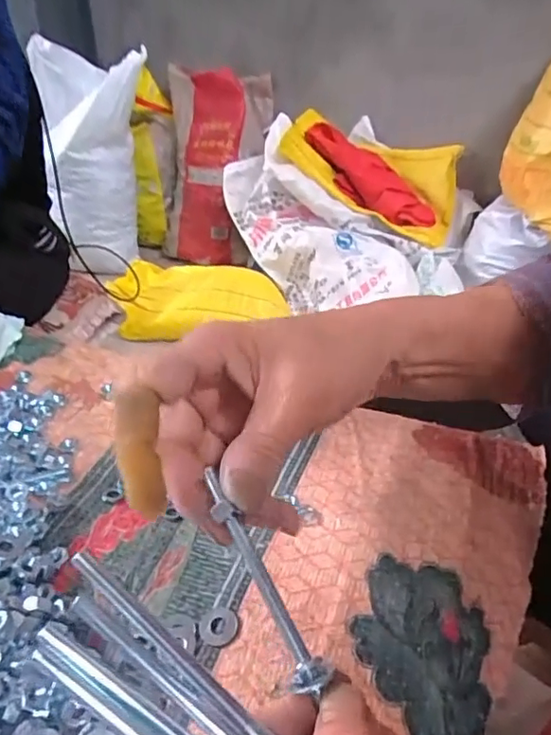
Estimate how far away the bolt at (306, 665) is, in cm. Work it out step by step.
Edges: (205, 478), (327, 687)
Physical span ~ 9.0 cm
Span in pixels = sqrt((327 - 205)**2 + (687 - 478)**2) = 242 px
Focal length ~ 540 px
Depth = focal length * physical span / span in pixels = 540 * 9.0 / 242 = 20.1 cm
